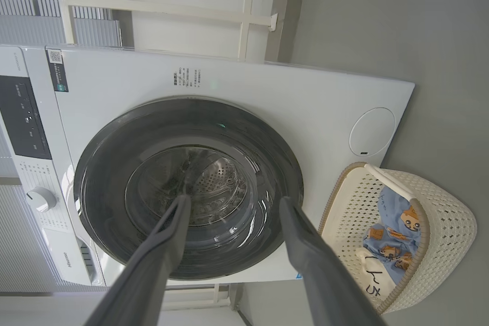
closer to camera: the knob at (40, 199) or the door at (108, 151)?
The door, I think.
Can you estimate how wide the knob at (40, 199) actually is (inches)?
That'd be about 2.0 in.
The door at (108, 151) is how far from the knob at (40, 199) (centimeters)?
~20.6 cm
